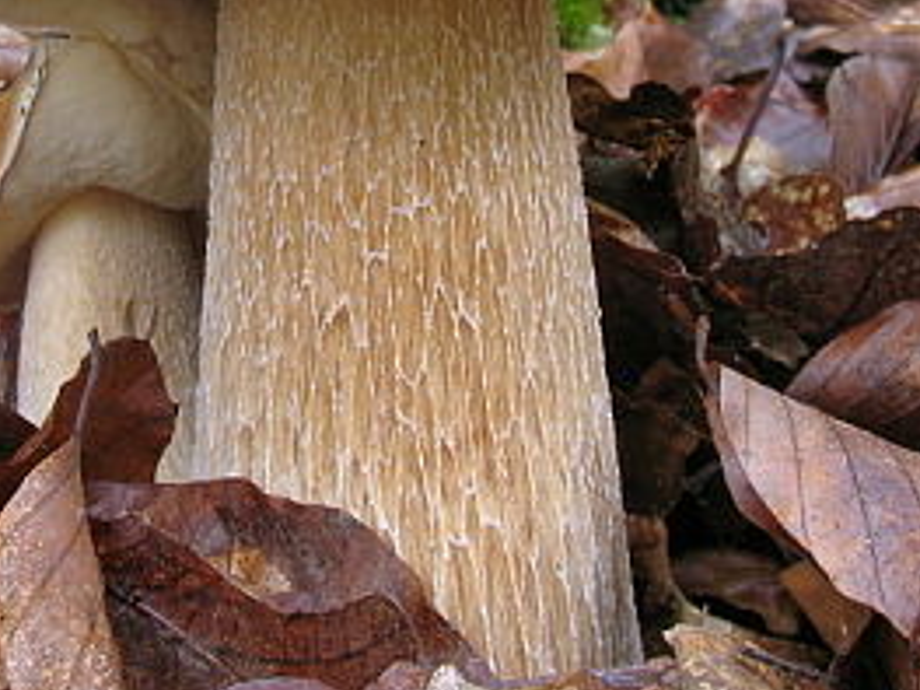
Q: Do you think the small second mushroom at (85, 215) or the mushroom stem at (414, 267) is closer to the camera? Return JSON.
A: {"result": "mushroom stem"}
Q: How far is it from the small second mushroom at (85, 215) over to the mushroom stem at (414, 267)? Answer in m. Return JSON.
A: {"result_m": 0.079}
